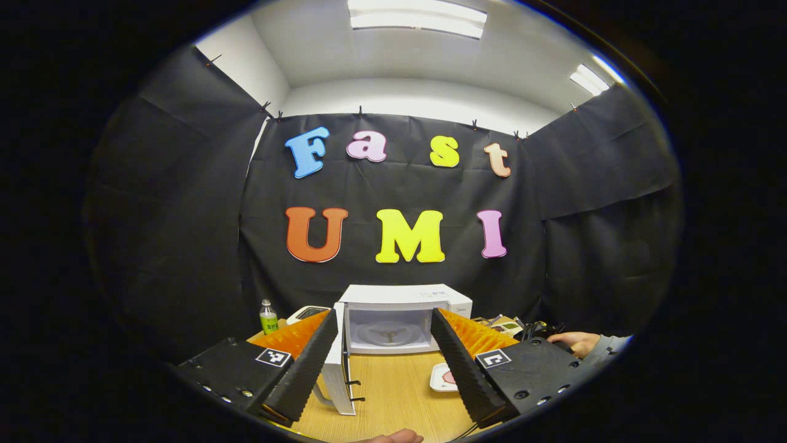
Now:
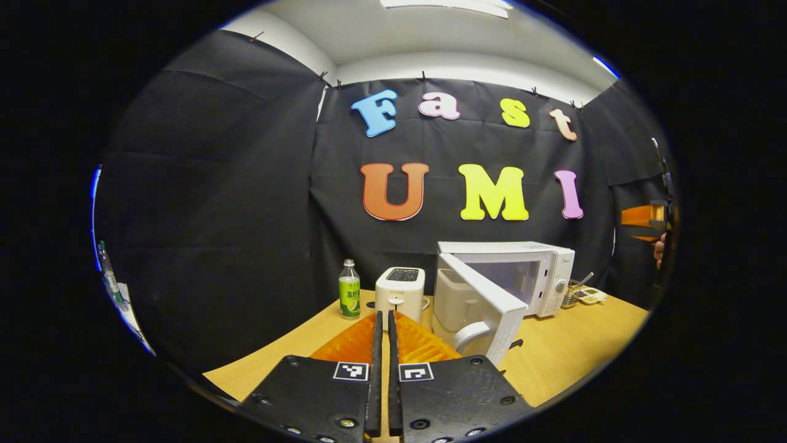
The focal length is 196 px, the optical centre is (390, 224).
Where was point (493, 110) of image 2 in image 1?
[422, 149]
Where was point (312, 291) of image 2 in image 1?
[247, 320]
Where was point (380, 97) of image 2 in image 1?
[313, 135]
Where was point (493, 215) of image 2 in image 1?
[407, 258]
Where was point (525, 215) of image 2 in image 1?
[441, 257]
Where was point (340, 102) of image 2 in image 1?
[276, 137]
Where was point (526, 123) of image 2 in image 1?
[455, 162]
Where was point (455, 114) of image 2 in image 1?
[381, 156]
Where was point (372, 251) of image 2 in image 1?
[295, 288]
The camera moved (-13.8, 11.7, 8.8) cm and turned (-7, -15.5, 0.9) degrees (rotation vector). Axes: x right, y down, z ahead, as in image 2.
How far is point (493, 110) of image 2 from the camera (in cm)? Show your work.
In image 1: (422, 149)
Lens distortion: too large to triangulate
Depth ≈ 82.4 cm
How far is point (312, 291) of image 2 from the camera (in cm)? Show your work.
In image 1: (247, 320)
Lens distortion: too large to triangulate
Depth ≈ 89.7 cm
